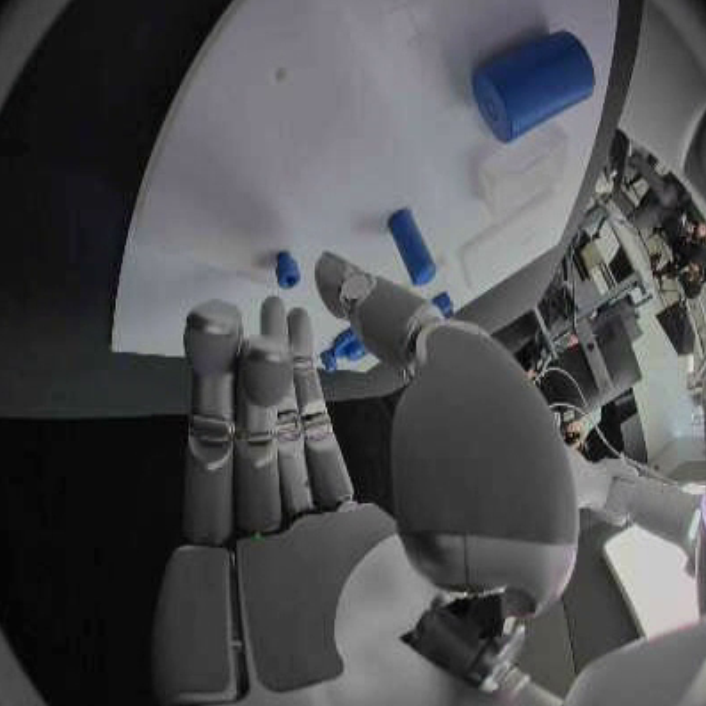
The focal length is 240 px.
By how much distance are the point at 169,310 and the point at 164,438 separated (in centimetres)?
24.1

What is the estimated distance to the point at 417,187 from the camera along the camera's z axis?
138 mm

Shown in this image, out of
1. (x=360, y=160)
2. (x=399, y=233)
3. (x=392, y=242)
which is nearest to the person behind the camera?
(x=360, y=160)

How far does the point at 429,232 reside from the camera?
0.599 feet

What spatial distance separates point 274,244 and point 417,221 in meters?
0.104

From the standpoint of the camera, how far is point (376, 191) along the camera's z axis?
12.9 cm

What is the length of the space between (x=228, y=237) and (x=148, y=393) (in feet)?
0.741

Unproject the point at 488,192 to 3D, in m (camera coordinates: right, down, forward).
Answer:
(0.108, -0.105, 0.159)

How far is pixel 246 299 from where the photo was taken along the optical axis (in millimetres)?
173

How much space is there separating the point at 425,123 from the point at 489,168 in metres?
0.070

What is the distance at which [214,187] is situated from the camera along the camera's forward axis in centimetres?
8.9

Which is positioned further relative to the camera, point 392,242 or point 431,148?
point 392,242

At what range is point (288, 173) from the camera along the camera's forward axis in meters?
0.101

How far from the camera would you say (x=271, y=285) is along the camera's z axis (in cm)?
16.9

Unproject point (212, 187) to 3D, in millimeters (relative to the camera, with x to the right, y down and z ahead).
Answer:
(-64, -61, 88)

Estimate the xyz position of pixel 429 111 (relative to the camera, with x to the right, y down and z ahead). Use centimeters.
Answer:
(3.9, -10.3, 9.8)

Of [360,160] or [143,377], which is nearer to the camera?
[360,160]

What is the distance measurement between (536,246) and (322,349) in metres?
0.321

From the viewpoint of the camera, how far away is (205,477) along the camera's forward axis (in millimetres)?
70

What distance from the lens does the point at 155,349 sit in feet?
0.555

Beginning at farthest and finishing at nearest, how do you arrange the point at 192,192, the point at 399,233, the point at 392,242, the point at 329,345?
the point at 329,345
the point at 392,242
the point at 399,233
the point at 192,192

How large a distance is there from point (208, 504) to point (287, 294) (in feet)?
0.469

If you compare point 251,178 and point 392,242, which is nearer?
point 251,178
